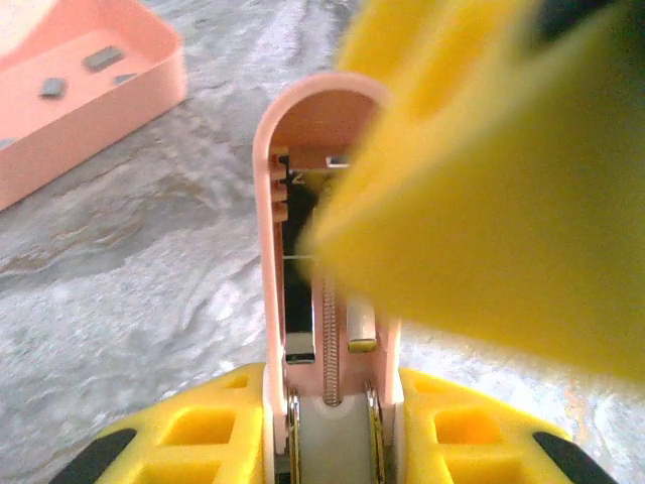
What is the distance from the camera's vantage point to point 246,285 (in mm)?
234

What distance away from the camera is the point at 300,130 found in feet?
0.228

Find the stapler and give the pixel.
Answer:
[270,232]

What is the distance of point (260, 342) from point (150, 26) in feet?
0.801

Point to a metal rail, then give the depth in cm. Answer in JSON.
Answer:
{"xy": [299, 303], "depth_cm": 7.8}

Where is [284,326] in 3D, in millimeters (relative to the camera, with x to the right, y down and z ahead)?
(-8, 17, 78)

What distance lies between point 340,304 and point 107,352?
185 millimetres

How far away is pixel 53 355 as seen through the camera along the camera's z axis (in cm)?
20.8

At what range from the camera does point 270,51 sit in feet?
1.101

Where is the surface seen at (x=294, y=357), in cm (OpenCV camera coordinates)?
(-0.6, 2.3, 7.8)

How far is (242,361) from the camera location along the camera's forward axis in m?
0.214

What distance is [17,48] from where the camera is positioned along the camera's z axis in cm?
29.8

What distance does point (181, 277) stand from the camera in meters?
0.234

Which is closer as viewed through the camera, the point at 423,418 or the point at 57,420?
the point at 423,418

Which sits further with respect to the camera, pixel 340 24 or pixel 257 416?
pixel 340 24

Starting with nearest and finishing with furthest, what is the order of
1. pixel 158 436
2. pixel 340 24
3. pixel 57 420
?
pixel 158 436 → pixel 57 420 → pixel 340 24

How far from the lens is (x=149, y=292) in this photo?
22.8 centimetres

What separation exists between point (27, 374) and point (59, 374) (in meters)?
0.016

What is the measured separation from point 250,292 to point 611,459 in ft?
0.693
